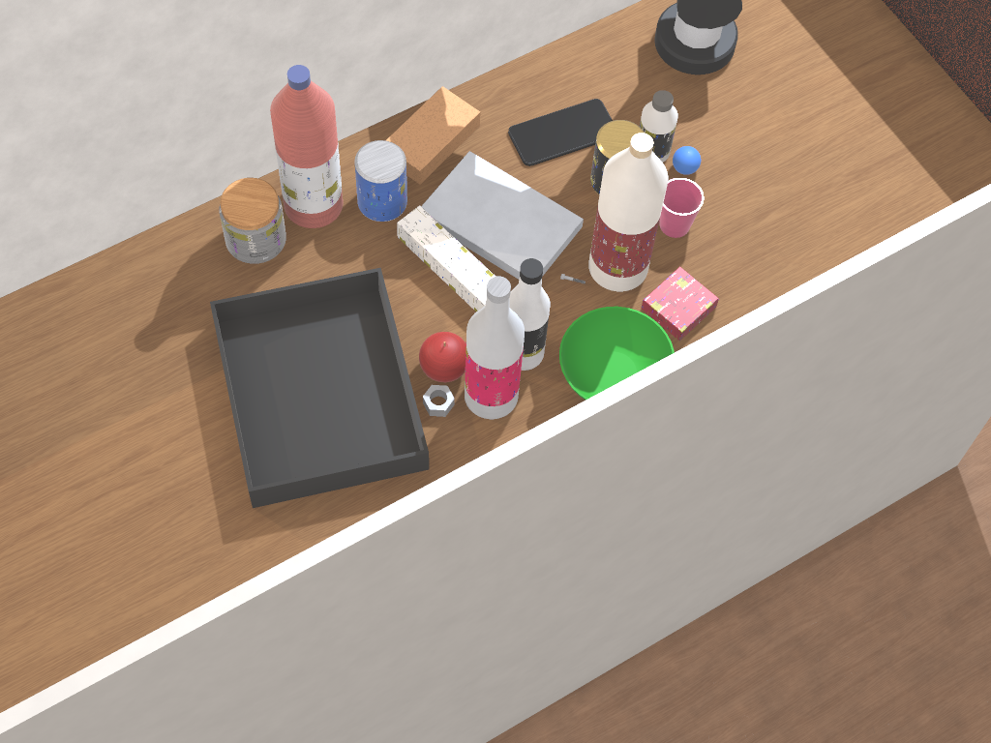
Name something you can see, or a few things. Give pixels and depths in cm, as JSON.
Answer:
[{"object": "bottle", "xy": [307, 151], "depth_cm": 228.0}]

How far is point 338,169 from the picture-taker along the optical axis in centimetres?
237.6

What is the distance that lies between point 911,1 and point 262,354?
3.823 ft

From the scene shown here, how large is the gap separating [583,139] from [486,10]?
593mm

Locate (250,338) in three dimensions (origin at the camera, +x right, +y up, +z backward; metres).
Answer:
(-0.349, 0.047, -2.362)

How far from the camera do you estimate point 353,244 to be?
2.443m

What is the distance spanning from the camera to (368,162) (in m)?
2.379

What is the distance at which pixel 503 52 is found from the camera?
316.5 centimetres

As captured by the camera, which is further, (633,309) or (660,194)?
(633,309)

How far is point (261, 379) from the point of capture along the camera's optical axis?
7.650 ft

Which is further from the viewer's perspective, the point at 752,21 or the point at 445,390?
the point at 752,21

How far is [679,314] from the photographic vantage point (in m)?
2.375

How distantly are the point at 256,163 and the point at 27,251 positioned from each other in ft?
1.441

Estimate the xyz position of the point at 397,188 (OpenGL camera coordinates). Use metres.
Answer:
(-0.142, 0.264, -2.395)

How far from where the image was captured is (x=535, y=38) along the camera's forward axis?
125.37 inches

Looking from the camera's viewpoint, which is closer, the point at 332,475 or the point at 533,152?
the point at 332,475

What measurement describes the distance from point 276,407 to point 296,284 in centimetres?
17.7

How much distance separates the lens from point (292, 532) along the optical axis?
223.1 cm
